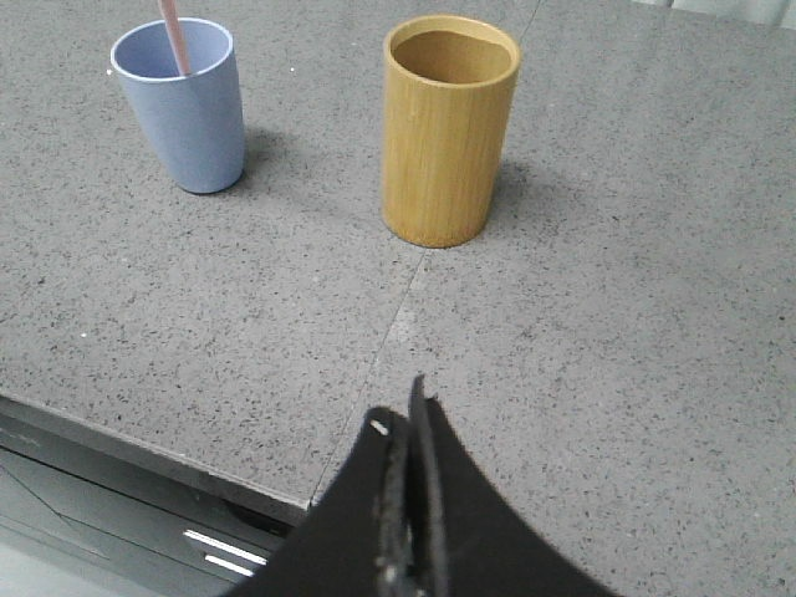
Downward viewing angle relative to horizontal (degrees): 51 deg
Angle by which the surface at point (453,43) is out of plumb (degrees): 8 deg
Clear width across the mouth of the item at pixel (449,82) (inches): 3.0 inches
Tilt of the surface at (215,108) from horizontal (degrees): 84 deg
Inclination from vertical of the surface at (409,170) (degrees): 1 deg
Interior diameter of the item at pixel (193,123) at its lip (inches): 2.9 inches
